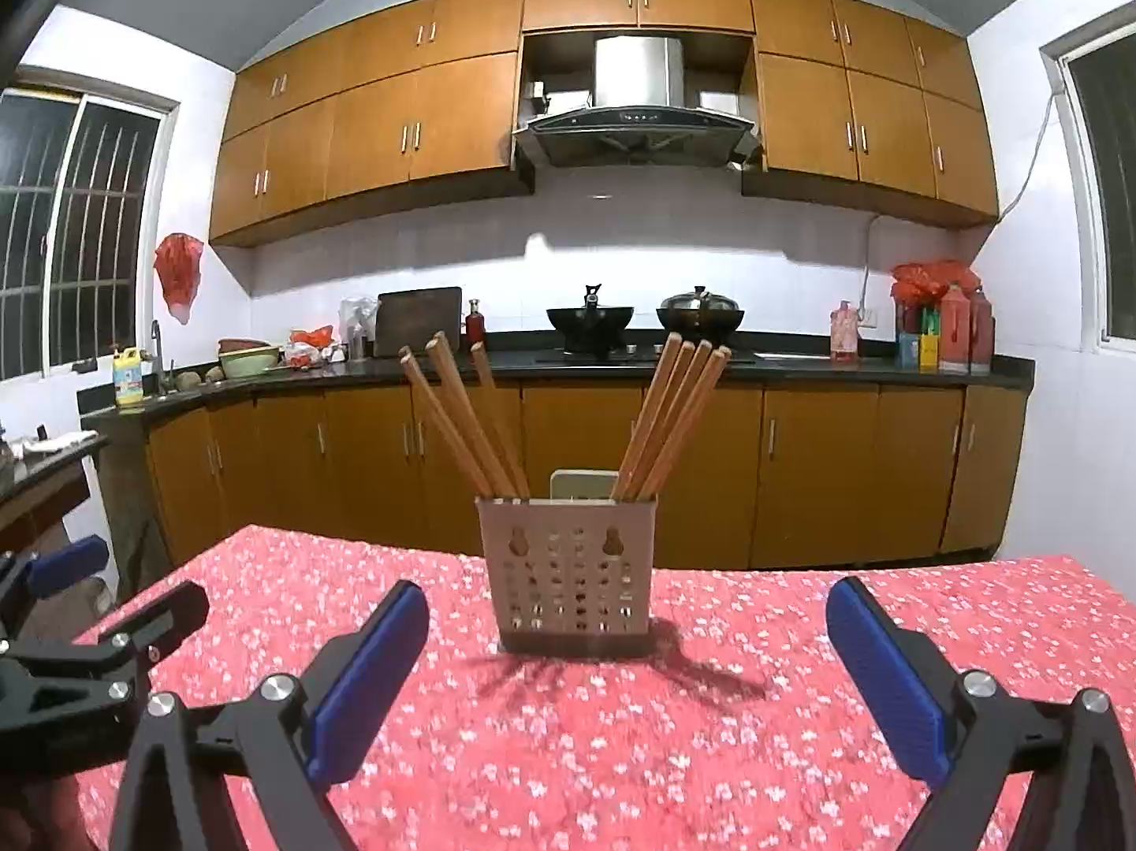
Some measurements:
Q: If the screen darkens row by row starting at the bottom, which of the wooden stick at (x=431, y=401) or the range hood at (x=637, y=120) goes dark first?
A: the wooden stick
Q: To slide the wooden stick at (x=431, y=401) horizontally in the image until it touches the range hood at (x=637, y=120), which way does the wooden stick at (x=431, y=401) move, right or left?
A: right
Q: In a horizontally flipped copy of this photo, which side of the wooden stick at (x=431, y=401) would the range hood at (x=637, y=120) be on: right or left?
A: left
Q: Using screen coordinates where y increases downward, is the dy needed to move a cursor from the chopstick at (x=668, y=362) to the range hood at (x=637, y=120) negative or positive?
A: negative
